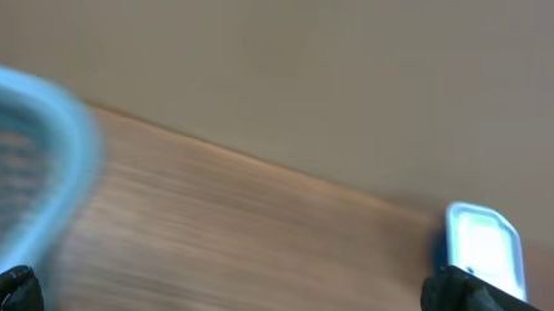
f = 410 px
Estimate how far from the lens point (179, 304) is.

46.9 centimeters

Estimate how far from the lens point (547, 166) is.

57.5 centimeters

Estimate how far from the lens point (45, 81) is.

60.8 centimeters

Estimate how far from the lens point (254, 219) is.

57.4 centimeters

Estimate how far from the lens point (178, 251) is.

51.0 centimeters

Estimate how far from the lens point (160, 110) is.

61.5 centimeters

